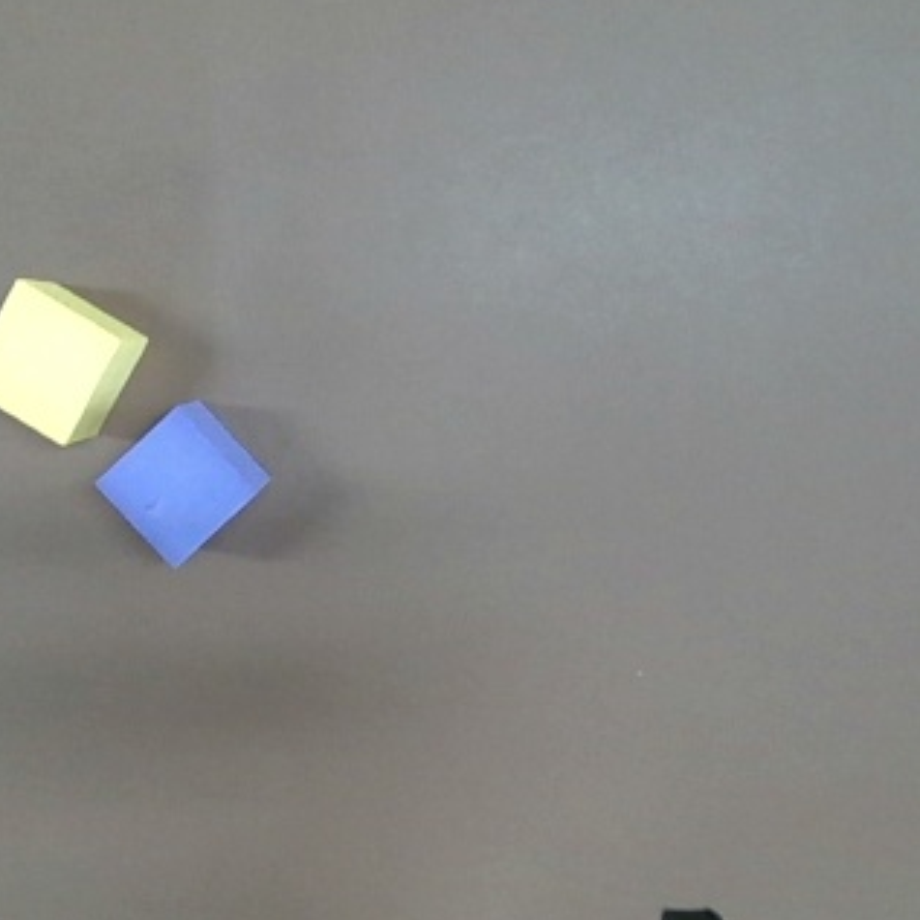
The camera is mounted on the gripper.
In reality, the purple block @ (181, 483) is 67 mm wide.
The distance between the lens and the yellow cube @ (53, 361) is 560 mm.
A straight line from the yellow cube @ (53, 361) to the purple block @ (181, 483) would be 87 mm long.
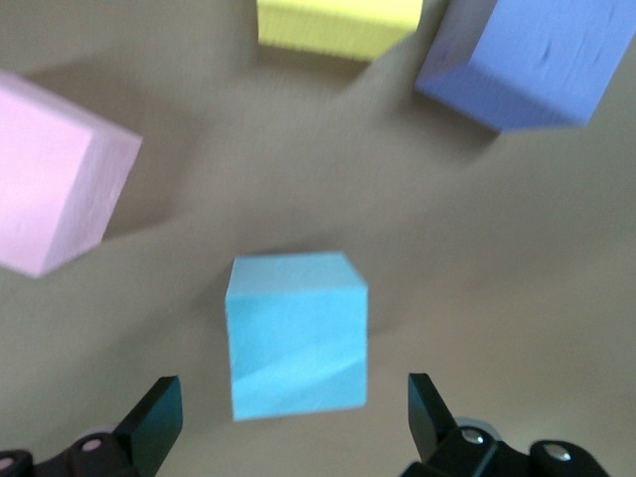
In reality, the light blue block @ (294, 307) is 59 mm wide.
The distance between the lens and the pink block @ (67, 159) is 137 mm.
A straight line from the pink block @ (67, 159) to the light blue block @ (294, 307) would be 102 mm long.
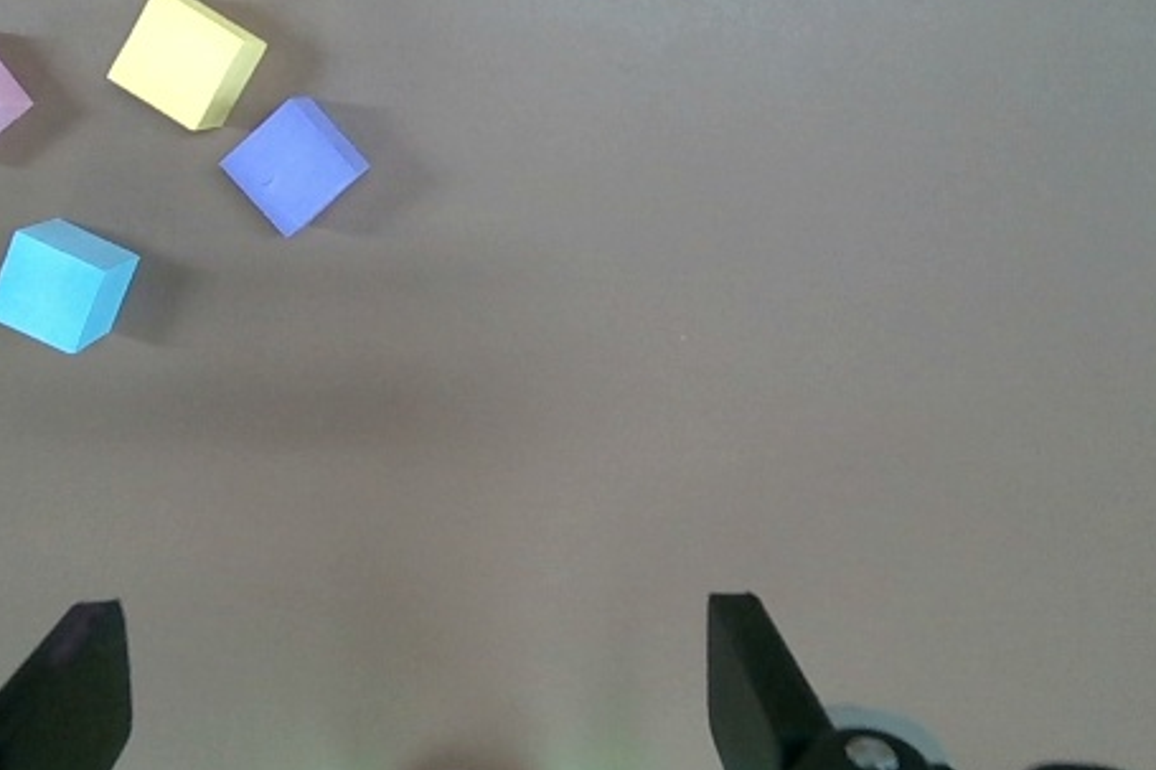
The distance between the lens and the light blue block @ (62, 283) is 605 mm.
